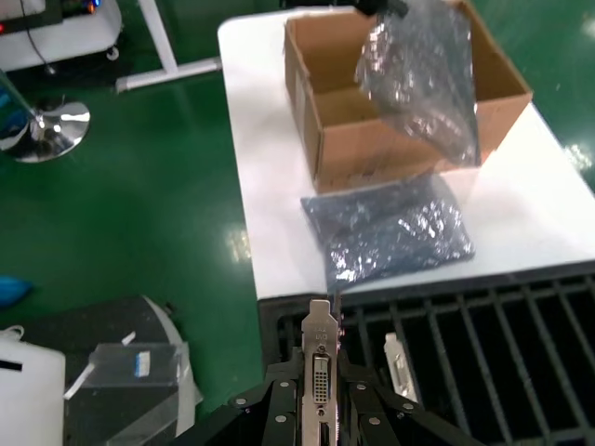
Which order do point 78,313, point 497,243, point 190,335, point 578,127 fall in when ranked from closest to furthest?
1. point 497,243
2. point 78,313
3. point 190,335
4. point 578,127

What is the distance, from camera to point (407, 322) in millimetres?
419

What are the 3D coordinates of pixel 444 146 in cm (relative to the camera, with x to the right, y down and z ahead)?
(15.1, -8.2, 37.7)

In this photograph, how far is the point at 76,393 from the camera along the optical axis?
0.874 metres

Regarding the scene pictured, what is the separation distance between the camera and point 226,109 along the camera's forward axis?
165.2cm

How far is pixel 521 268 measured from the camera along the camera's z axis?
0.562 m

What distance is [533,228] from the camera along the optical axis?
23.38 inches

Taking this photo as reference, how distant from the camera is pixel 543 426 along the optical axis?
14.02 inches

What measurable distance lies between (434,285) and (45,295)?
1336mm

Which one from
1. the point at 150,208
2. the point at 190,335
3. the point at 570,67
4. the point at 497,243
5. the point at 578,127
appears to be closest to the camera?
the point at 497,243

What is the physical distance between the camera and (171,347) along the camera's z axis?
0.926 m

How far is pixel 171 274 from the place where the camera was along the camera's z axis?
127.3 centimetres

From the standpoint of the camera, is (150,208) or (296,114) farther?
(150,208)

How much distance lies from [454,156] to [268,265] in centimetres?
31.1

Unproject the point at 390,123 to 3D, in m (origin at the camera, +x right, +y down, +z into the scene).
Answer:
(0.092, -0.104, 0.370)

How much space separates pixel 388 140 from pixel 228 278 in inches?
34.92

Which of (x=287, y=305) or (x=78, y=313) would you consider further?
(x=78, y=313)

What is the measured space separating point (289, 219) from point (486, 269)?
318mm

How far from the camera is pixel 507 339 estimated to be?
0.396 meters

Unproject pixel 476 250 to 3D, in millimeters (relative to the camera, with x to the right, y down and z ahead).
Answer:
(280, 40, 575)

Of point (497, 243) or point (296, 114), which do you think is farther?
point (296, 114)

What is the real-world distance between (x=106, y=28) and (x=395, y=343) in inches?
72.45

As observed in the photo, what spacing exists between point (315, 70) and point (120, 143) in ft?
3.885
